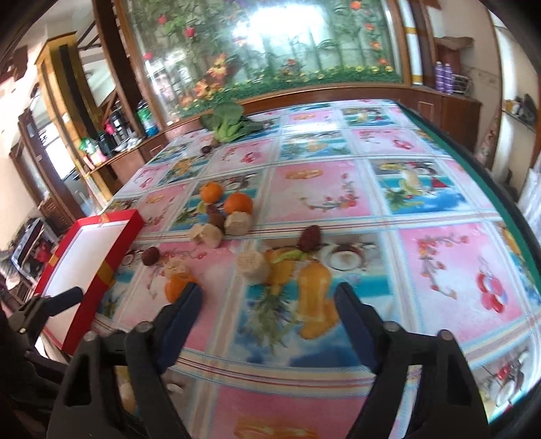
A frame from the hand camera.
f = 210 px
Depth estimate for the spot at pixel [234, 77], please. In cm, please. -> 107.5 cm
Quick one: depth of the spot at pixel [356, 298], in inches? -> 3.5 in
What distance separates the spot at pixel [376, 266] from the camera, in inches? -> 6.1 in
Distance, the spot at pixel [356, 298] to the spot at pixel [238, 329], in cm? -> 9.8 cm
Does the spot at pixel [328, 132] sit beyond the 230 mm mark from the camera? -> Yes
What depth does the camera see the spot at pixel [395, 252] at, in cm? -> 15.9 cm
